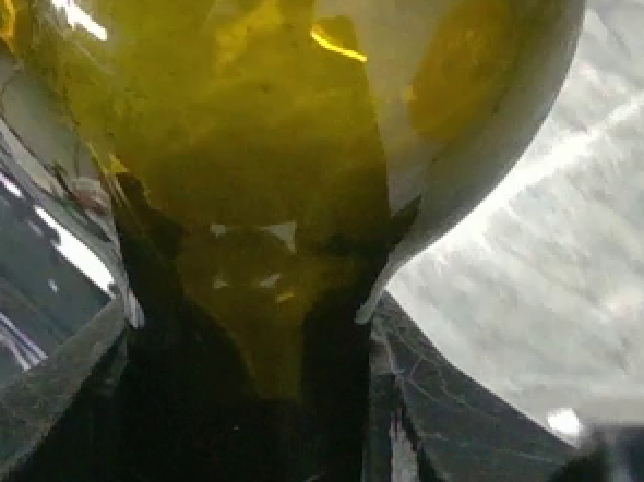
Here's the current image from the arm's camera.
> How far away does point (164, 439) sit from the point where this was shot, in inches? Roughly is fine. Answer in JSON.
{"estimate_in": 4}
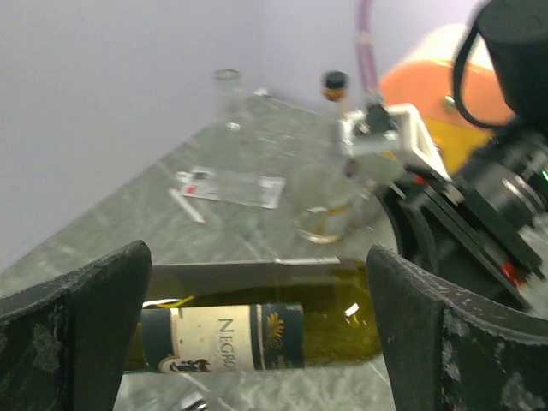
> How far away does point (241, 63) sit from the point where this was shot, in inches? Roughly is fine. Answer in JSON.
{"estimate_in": 33}
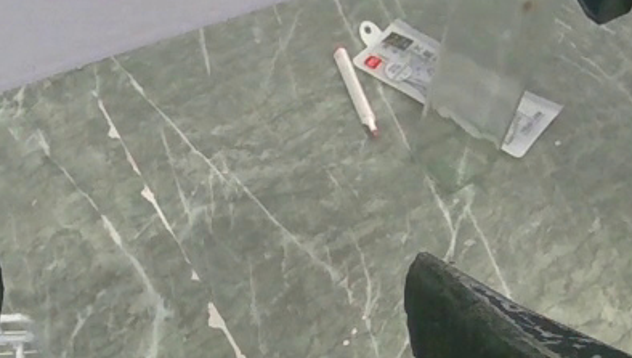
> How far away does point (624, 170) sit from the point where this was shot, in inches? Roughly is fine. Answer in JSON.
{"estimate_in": 24}
